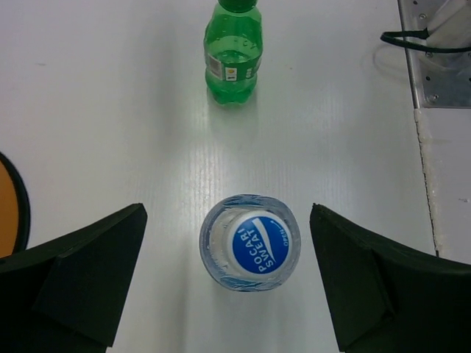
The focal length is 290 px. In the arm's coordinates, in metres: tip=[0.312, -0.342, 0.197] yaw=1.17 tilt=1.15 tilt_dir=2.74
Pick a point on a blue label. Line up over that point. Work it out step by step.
Blue label: pixel (260, 243)
Going straight down, the gripper lands at: (225, 212)
Offset right in the picture ~ 0.017 m
Offset up in the picture ~ -0.017 m
Picture right, in the arm's axes = (cos(yaw), sin(yaw)) = (cos(1.17), sin(1.17)) = (0.390, 0.921)
Picture up, in the arm's axes = (-sin(yaw), cos(yaw)) = (-0.921, 0.390)
Move = offset right * picture right + offset up * picture up = 0.017 * (0.390, 0.921) + (-0.017) * (-0.921, 0.390) = (0.022, 0.009) m
Target = tip + move = (0.312, -0.342) + (0.022, 0.009) = (0.334, -0.333) m
Length of the move = sqrt(0.022**2 + 0.009**2) = 0.024 m
Lined up before the move (within 0.02 m)? 0.024 >= 0.02, so no
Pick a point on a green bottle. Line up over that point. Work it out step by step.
Green bottle: pixel (232, 37)
Going straight down, the gripper lands at: (225, 212)
Offset right in the picture ~ 0.004 m
Offset up in the picture ~ 0.162 m
Picture right, in the arm's axes = (cos(yaw), sin(yaw)) = (cos(1.17), sin(1.17)) = (0.390, 0.921)
Picture up, in the arm's axes = (-sin(yaw), cos(yaw)) = (-0.921, 0.390)
Move = offset right * picture right + offset up * picture up = 0.004 * (0.390, 0.921) + 0.162 * (-0.921, 0.390) = (-0.148, 0.067) m
Target = tip + move = (0.312, -0.342) + (-0.148, 0.067) = (0.164, -0.275) m
Length of the move = sqrt((-0.148)**2 + 0.067**2) = 0.162 m
Lined up before the move (within 0.02 m)? 0.162 >= 0.02, so no
